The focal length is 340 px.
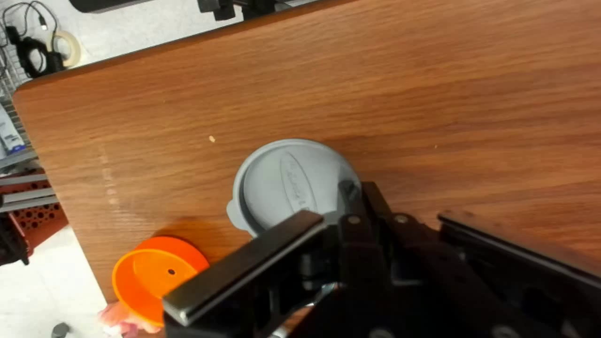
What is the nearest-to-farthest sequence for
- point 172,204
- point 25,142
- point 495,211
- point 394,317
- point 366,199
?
1. point 394,317
2. point 366,199
3. point 495,211
4. point 172,204
5. point 25,142

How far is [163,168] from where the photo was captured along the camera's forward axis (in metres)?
0.295

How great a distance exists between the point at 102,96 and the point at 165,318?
26.3cm

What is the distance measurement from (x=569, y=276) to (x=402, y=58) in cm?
16.1

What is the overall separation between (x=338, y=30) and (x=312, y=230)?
0.514 feet

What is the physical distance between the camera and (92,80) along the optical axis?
0.284m

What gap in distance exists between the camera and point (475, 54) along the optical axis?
0.689 feet

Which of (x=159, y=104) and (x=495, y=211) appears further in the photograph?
(x=159, y=104)

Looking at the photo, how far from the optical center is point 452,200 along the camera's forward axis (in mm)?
242

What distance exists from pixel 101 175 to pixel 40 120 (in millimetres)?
73

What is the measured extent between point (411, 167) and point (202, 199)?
0.567 feet

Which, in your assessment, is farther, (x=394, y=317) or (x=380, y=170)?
(x=380, y=170)

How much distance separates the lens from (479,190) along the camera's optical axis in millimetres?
236

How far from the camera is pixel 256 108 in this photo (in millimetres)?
257

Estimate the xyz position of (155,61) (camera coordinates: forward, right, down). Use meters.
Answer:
(0.264, -0.110, -0.082)

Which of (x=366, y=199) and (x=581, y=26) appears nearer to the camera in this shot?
(x=366, y=199)

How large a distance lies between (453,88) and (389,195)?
0.085 meters

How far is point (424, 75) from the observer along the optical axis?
0.221 meters

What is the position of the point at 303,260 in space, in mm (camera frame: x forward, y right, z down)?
(113, 1, 30)

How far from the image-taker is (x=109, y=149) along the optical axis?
0.997 feet

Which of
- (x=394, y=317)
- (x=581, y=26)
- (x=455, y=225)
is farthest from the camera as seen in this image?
(x=581, y=26)

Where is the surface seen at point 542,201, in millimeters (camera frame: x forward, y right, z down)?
(227, 160, 22)

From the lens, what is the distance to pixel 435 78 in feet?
0.721
